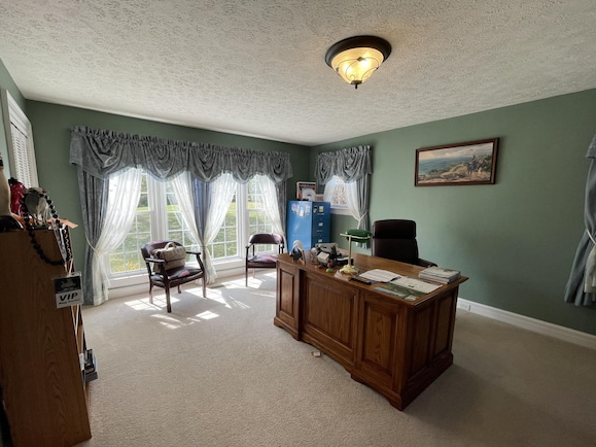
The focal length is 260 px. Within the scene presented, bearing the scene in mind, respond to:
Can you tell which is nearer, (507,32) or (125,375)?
(507,32)

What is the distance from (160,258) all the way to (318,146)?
11.4ft

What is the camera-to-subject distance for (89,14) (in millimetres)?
1481

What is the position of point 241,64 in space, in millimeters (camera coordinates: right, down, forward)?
(-428, -1204, 2005)

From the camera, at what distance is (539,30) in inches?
60.9

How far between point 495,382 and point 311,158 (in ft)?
14.3

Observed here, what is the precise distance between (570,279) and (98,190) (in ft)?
17.2

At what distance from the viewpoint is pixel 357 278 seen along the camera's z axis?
1.97 metres

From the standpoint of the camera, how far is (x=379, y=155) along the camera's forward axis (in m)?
4.06

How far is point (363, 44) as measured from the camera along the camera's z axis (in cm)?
164

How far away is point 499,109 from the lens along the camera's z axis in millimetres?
2877

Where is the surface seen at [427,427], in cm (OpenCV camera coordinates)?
(81, 128, 157)

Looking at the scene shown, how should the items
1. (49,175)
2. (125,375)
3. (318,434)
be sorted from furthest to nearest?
(49,175)
(125,375)
(318,434)

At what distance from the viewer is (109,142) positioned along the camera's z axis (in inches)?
127

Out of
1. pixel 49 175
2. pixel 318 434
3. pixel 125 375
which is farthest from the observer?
pixel 49 175

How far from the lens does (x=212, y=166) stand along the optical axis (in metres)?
3.96

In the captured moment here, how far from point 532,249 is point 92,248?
506cm

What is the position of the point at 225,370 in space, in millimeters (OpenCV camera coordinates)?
(-588, 1206, 2086)

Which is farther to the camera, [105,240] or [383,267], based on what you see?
[105,240]

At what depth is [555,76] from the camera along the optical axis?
214 cm

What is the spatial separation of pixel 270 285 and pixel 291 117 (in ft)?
8.09

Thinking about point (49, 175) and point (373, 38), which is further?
point (49, 175)

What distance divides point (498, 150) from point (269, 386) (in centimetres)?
335
